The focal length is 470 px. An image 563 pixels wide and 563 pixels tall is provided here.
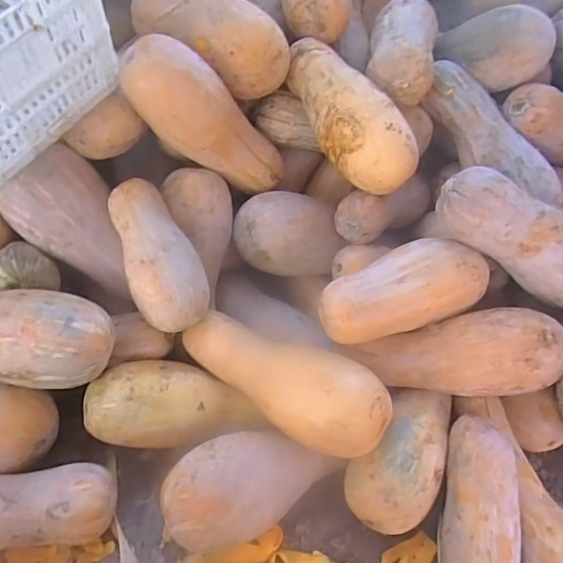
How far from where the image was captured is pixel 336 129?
825 millimetres

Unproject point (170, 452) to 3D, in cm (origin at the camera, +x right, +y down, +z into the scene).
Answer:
(-19.8, 30.5, 84.5)

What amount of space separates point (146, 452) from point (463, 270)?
2.073ft

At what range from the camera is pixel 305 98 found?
890 mm

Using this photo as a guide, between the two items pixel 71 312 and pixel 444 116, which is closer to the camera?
pixel 71 312

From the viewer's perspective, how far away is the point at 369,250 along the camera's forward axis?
2.954 ft

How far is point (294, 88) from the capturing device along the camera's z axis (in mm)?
915

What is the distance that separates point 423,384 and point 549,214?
13.91 inches

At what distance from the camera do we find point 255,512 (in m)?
0.671

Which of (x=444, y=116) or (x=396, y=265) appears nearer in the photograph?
(x=396, y=265)

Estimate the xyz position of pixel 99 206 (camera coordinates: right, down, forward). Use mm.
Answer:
(-320, -132, 833)

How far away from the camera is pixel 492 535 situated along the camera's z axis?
0.675m

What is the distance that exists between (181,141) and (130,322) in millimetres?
331

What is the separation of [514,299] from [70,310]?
0.866 m

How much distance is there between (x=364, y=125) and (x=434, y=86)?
260 mm

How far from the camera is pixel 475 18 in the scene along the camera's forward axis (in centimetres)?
96.7

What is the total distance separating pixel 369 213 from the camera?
88.2cm

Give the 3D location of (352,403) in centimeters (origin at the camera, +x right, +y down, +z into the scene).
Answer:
(10.0, 17.3, 66.9)

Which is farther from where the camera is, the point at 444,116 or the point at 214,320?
the point at 444,116

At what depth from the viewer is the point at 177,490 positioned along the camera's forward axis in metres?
0.674

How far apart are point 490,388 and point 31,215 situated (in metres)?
0.818

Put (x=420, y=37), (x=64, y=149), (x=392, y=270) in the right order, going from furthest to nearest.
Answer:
(x=420, y=37) → (x=64, y=149) → (x=392, y=270)

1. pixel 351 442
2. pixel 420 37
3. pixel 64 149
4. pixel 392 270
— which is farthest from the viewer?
pixel 420 37
